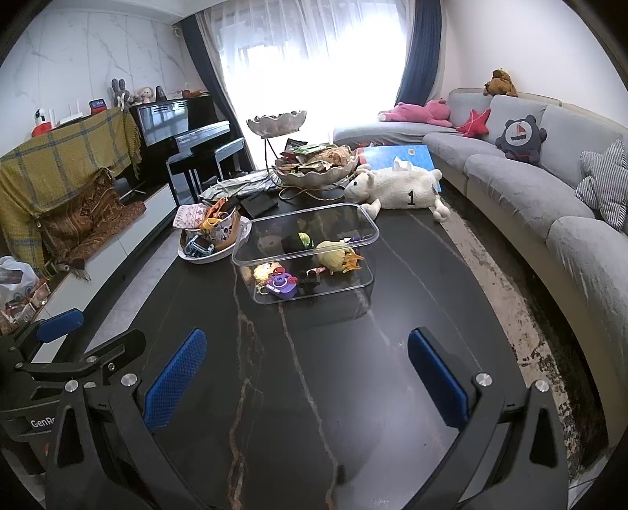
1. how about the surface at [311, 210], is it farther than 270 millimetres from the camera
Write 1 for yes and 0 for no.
1
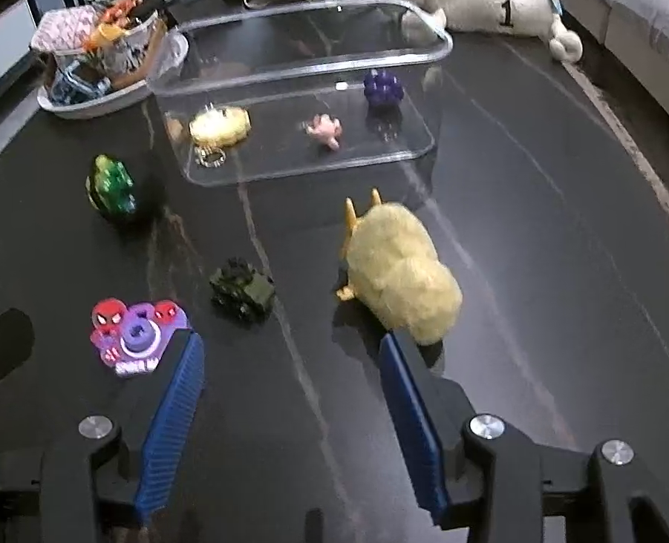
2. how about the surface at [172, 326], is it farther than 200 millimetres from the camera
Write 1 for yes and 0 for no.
1
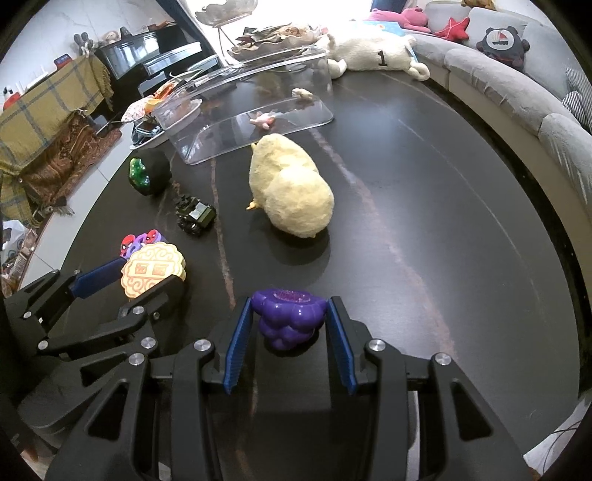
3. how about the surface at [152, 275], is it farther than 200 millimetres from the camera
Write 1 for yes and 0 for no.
0
